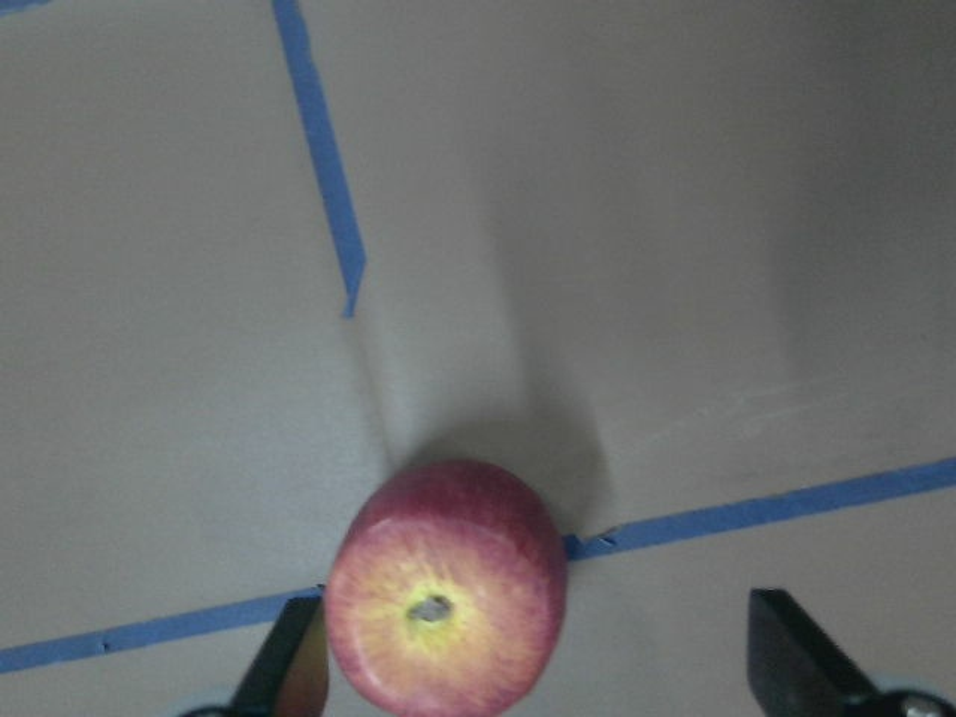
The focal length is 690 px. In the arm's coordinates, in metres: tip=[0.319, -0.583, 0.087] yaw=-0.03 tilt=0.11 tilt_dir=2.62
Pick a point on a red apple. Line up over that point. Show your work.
Red apple: at (444, 586)
Where the gripper would land: (535, 557)
Gap right in the picture ≈ -0.026 m
Gap up in the picture ≈ -0.007 m
Picture right, in the arm's axes = (cos(yaw), sin(yaw)) = (cos(-0.03), sin(-0.03)) = (1.000, -0.030)
Picture up, in the arm's axes = (-sin(yaw), cos(yaw)) = (0.030, 1.000)
Move = gap right × picture right + gap up × picture up = -0.026 × (1.000, -0.030) + (-0.007) × (0.030, 1.000) = (-0.026, -0.006) m
New position = tip + move = (0.319, -0.583) + (-0.026, -0.006) = (0.293, -0.589) m
Distance to move = √((-0.026)² + (-0.006)²) = 0.027 m
Lined up before the move (within 0.02 m)? 0.027 ≥ 0.02, so no
